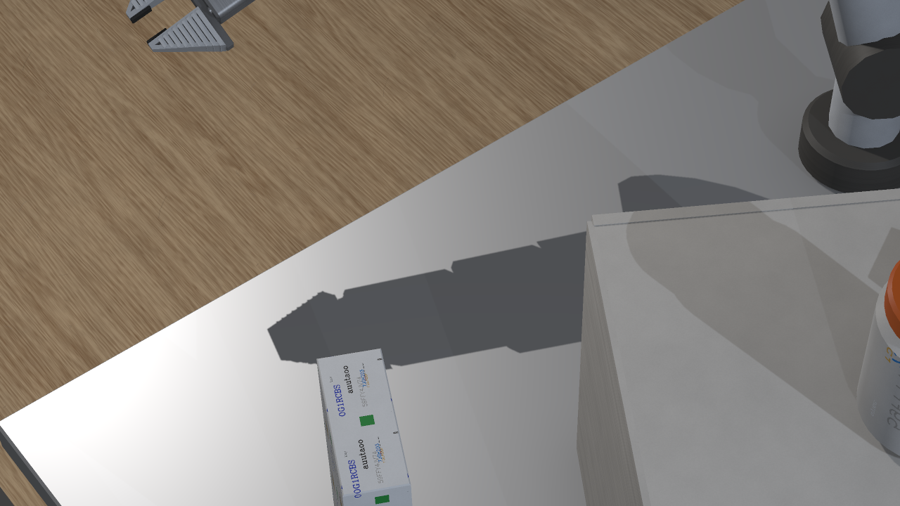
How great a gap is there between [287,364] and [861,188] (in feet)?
1.481

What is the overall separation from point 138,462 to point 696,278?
42.5cm

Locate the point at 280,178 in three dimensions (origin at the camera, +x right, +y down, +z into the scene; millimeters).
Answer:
(-219, -96, 2451)

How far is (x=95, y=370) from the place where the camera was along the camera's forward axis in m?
1.337

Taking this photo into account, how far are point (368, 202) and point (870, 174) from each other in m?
1.090

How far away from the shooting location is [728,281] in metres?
1.081

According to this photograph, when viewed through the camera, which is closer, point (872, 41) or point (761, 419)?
point (761, 419)

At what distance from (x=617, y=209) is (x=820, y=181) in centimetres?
15.7

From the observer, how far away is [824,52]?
154.2 centimetres

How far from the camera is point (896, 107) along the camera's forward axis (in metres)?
1.373

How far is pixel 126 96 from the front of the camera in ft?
8.402

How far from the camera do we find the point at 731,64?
1.535 metres

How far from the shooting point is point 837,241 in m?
1.100

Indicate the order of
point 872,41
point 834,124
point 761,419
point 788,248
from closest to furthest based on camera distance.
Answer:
point 761,419, point 788,248, point 872,41, point 834,124

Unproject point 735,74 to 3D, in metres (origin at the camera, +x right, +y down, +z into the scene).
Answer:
(0.230, -0.144, 1.526)

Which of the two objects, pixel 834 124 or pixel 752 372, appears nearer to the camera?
pixel 752 372

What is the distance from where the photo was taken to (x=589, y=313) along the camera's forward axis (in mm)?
1142

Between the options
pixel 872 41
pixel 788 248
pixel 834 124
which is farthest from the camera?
pixel 834 124

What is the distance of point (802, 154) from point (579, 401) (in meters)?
0.329

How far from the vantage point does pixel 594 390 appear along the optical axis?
1.151m

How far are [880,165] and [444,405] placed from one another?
38.0cm

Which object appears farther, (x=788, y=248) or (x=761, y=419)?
(x=788, y=248)

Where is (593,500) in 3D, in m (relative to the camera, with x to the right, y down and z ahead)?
(0.092, 0.159, 1.210)
